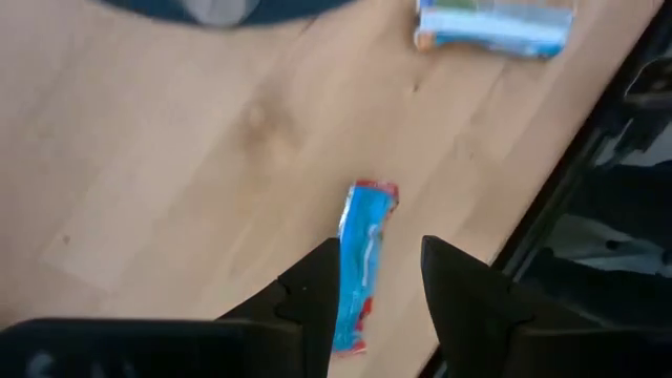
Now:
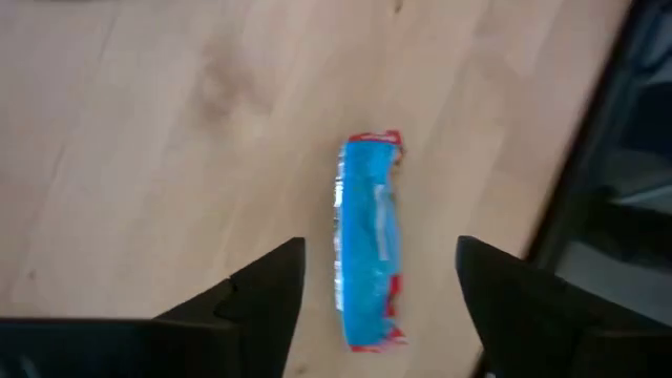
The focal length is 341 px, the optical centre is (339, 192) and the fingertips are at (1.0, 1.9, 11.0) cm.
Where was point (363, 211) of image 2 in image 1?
[357, 243]
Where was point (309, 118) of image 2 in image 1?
[329, 158]
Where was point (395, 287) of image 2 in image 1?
[367, 307]
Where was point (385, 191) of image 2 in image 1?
[377, 231]
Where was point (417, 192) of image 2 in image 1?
[399, 235]
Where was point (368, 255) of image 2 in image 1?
[354, 279]
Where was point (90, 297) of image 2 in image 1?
[112, 271]
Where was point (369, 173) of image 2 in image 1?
[368, 215]
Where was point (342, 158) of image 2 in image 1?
[350, 196]
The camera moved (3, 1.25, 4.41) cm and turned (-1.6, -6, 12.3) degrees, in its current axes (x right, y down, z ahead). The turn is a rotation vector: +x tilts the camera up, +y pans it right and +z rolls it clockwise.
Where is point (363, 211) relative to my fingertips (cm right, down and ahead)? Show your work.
Match in image 1: (357, 243)
Lens distortion: small
With the camera's turn undone = (357, 243) rotated by (1.6, 6, -12.3) degrees = (402, 225)
Parallax in x = 402 − 363 = 39 px
Pixels from centre = 402 − 339 = 63 px
Depth = (focal length × move right − pixels from centre × move ahead) ÷ parallax = (341 × 3 − 63 × 4.41) ÷ 39 = (1023 − 277.83) ÷ 39 = 745.17 ÷ 39 = 19.1 cm
Right of the camera = (x − centre x) × depth ÷ focal length = (363 − 339) × 19.1 ÷ 341 = 1.3 cm
Down from the camera = (y − centre y) × depth ÷ focal length = (211 − 192) × 19.1 ÷ 341 = 1.1 cm
Offset = (right, down, depth) − fingertips = (1.3, 1.1, 19.1) − (1.0, 1.9, 11.0) = (0.3, -0.8, 8.1) cm
If I closed now, would that point be between the fingertips? no
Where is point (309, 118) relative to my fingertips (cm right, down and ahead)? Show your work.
Match in image 1: (329, 158)
Lens distortion: small
With the camera's turn undone = (329, 158) rotated by (1.6, 6, -12.3) degrees = (356, 147)
Parallax in x = 356 − 309 = 47 px
Pixels from centre = 356 − 339 = 17 px
Depth = (focal length × move right − pixels from centre × move ahead) ÷ parallax = (341 × 3 − 17 × 4.41) ÷ 47 = (1023 − 74.97) ÷ 47 = 948.03 ÷ 47 = 20.2 cm
Right of the camera = (x − centre x) × depth ÷ focal length = (309 − 339) × 20.2 ÷ 341 = -1.8 cm
Down from the camera = (y − centre y) × depth ÷ focal length = (118 − 192) × 20.2 ÷ 341 = -4.4 cm
Offset = (right, down, depth) − fingertips = (-1.8, -4.4, 20.2) − (1.0, 1.9, 11.0) = (-2.8, -6.3, 9.2) cm
If I closed now, would that point be between the fingertips? no
